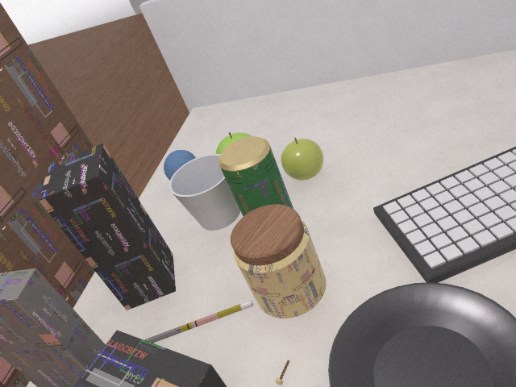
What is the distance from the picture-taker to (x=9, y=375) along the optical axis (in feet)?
2.968

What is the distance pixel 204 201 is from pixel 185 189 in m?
0.068

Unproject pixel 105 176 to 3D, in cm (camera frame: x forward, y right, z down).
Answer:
(51.5, -16.4, -1.9)

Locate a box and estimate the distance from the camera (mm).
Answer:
[109, 226], 533 mm

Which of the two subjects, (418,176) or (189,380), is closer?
(189,380)

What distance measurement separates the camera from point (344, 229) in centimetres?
59.7

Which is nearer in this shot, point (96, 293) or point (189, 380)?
point (189, 380)

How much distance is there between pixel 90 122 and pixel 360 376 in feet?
10.704

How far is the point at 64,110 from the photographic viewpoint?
43.27 inches

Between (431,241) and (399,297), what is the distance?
8.3 centimetres

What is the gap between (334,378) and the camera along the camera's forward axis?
431 mm

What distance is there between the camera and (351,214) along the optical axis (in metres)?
0.614

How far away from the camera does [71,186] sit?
49.7 centimetres

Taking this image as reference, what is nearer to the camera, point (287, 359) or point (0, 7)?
point (287, 359)

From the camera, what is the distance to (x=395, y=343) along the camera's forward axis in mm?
456

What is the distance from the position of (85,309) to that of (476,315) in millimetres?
477

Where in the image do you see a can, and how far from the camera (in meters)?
[253, 174], 0.562 meters

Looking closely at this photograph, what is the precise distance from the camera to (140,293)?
0.599 meters

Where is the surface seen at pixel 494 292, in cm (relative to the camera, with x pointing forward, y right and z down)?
(46.8, 23.0, 9.6)
